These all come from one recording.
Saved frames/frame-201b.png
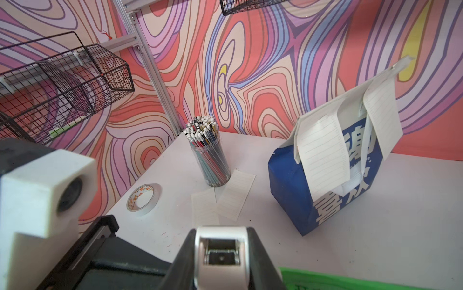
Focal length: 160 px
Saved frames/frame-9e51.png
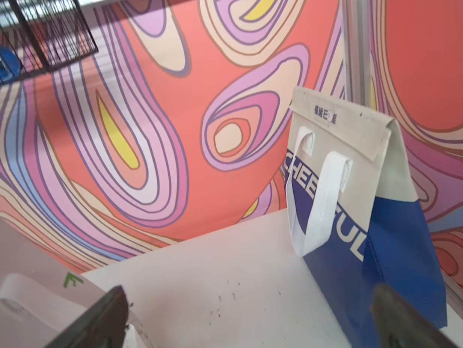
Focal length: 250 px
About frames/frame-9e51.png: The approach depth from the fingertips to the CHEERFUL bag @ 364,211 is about 109 mm.
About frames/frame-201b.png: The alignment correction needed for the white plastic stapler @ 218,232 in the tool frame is 3 mm left and 10 mm up.
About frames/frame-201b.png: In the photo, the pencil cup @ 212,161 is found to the left of the gripper.
